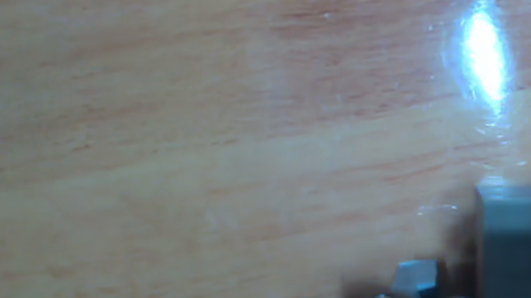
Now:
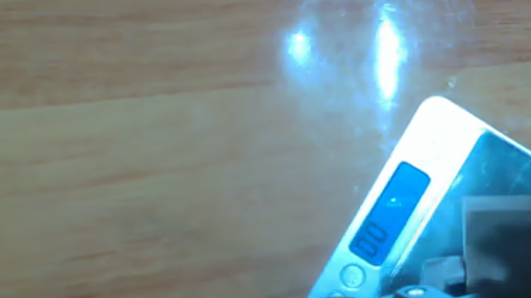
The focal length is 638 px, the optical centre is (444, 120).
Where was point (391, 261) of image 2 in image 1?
out of view
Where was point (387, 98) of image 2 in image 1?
out of view
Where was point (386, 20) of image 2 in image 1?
out of view
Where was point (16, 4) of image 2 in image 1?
out of view
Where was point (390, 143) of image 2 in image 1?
out of view
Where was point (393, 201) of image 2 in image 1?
out of view
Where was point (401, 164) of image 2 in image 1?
out of view
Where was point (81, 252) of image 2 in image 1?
out of view
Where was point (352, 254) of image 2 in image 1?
out of view
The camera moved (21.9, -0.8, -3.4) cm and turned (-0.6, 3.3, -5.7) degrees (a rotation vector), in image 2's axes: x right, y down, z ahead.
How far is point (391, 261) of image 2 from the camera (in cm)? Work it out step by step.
Match in image 1: out of view, so can't triangulate
Depth: about 26.4 cm
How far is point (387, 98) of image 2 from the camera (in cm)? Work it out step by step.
Match in image 1: out of view, so can't triangulate
Depth: about 27.7 cm
